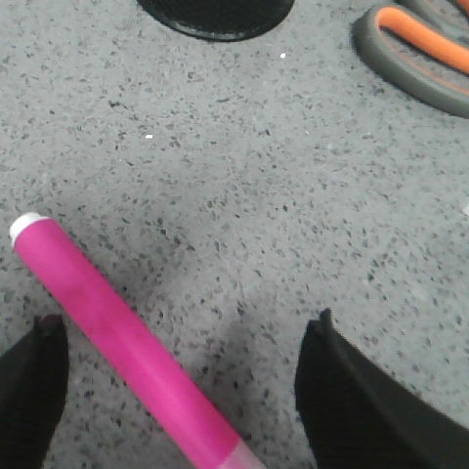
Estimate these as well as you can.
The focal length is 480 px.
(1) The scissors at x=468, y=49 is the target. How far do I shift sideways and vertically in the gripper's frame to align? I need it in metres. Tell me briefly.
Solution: The gripper should go 0.124m to the right and 0.065m up.
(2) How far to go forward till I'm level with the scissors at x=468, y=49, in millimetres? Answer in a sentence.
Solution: The along-axis distance from the fingertips to the scissors at x=468, y=49 works out to 124mm.
